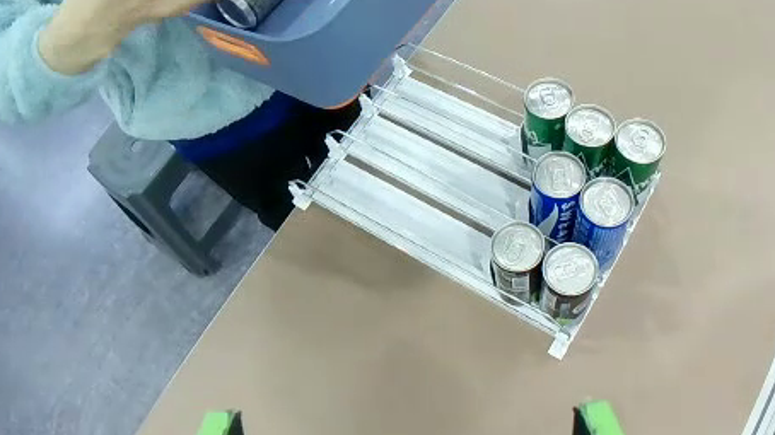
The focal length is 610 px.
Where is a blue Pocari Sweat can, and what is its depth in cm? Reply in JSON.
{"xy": [557, 174], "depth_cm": 57.4}
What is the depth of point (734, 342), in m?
0.614
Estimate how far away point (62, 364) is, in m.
1.723
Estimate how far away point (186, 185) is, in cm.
189.7
